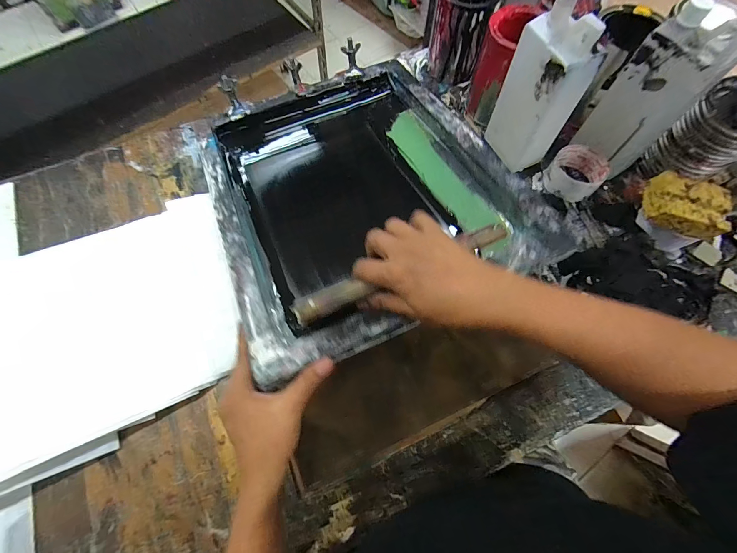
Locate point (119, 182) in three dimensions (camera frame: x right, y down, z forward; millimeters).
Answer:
(-458, -173, 599)

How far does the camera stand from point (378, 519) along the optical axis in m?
0.396

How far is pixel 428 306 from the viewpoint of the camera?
0.292 m

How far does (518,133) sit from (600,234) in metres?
0.205

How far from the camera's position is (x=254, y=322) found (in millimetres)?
375

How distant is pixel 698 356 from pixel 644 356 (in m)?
0.038

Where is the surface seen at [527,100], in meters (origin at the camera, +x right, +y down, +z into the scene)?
(0.226, -0.250, 0.464)

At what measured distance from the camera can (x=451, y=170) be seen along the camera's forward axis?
518 mm

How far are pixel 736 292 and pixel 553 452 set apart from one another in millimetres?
369

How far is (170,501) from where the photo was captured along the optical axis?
0.406 metres

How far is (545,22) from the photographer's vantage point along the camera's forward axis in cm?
40.4

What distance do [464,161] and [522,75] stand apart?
131 millimetres

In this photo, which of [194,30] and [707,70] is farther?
[194,30]

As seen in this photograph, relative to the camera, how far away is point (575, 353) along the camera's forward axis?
0.278 metres

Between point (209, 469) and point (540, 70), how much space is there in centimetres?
67.4

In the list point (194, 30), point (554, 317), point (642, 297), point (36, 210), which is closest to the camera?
point (554, 317)

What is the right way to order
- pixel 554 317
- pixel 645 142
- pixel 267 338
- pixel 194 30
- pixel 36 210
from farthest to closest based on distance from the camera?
pixel 194 30 > pixel 36 210 > pixel 645 142 > pixel 267 338 > pixel 554 317

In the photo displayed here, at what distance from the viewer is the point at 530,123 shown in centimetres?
47.5

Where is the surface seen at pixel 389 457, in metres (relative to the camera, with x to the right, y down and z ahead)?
(0.027, 0.235, 0.425)

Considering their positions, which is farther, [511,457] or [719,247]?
[719,247]

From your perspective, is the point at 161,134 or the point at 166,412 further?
the point at 161,134

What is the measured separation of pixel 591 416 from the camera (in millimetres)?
437

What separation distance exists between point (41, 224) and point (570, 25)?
2.796ft
